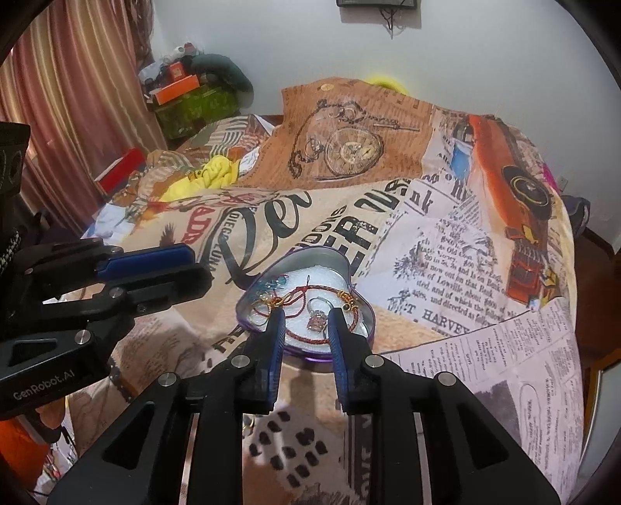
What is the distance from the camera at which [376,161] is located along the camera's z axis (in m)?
0.431

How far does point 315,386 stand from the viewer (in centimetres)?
15.8

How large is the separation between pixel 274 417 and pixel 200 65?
1671mm

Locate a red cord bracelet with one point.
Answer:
[311,289]

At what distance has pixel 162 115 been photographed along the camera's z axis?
1.237 metres

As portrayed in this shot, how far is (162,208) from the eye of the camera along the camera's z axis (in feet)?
1.133

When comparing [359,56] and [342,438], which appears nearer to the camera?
[342,438]

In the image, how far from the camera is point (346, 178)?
1.454 ft

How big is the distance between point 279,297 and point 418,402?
0.455 feet

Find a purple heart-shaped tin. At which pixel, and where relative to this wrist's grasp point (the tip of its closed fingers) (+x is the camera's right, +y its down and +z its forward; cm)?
(365, 311), offset (4.5, 0.3, 3.9)

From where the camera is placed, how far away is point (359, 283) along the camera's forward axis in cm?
22.0

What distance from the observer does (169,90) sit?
101.2cm

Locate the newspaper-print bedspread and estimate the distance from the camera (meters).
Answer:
(446,241), 0.224 meters

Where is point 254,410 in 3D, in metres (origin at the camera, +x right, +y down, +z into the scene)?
(-0.016, 0.051, 0.066)

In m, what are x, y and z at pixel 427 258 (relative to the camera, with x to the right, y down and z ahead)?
(0.126, 0.002, 0.219)

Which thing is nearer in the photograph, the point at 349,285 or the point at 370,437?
the point at 370,437

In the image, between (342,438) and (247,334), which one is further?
(247,334)

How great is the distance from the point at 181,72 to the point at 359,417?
165.8cm

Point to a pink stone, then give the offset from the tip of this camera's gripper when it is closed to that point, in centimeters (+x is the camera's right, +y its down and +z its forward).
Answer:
[316,321], offset (0.9, 1.1, 4.4)

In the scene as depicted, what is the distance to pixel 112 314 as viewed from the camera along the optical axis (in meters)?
0.072

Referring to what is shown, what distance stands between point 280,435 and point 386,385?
110mm
